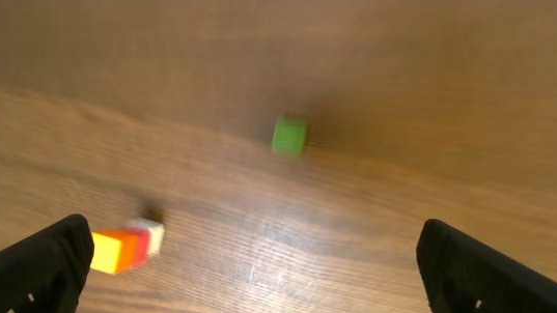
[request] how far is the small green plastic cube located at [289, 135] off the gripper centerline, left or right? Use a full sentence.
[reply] The left-right offset of the small green plastic cube located at [289, 135] with respect to the end effector is 2.9 centimeters to the right.
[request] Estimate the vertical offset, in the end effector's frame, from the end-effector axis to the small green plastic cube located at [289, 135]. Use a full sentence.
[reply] In the gripper's own frame, the vertical correction needed to align with the small green plastic cube located at [289, 135] is 7.2 centimeters down.
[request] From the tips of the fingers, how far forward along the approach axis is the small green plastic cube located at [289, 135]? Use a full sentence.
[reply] Only counting the approach direction, the small green plastic cube located at [289, 135] is forward of the fingertip plane by 19.2 centimeters.
